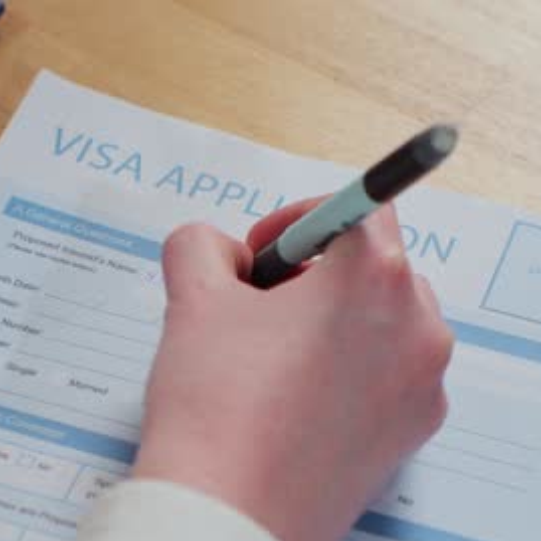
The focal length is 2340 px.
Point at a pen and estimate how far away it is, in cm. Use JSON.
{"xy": [352, 206], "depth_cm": 64.2}
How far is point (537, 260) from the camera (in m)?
0.715
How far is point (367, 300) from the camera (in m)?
0.651
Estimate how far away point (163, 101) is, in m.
0.761
